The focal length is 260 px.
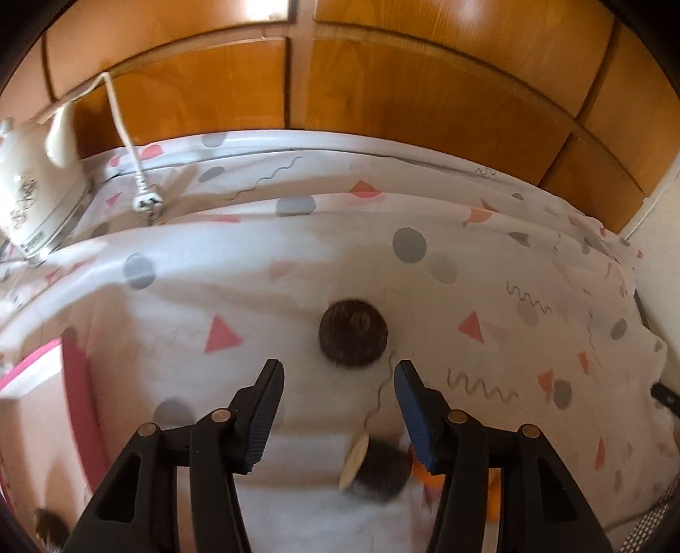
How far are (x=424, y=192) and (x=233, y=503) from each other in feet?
0.91

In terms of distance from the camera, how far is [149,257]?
159 mm

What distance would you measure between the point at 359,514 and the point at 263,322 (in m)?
0.14

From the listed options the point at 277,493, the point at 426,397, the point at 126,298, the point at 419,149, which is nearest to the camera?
the point at 426,397

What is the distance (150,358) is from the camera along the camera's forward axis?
5.43 inches

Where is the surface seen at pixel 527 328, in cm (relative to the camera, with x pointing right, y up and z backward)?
(17.5, -3.0, -19.4)

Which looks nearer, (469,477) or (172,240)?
(469,477)

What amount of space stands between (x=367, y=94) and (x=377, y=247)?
0.18 metres

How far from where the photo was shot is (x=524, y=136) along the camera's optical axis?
236 mm

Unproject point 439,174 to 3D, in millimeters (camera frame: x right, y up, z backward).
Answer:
(114, 137, -255)

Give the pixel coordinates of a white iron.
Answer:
[31,182]

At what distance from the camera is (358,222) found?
202 mm

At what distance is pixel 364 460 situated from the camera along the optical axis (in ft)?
0.34

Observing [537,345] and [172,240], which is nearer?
[172,240]

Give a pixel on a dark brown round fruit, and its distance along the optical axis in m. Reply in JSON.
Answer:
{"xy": [353, 332], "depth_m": 0.150}

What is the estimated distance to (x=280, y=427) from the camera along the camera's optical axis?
0.442 feet

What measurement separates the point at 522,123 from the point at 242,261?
0.37 meters

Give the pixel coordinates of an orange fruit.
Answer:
[426,477]

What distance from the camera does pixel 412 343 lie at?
0.575ft

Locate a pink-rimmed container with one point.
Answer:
[78,404]

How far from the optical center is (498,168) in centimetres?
28.7
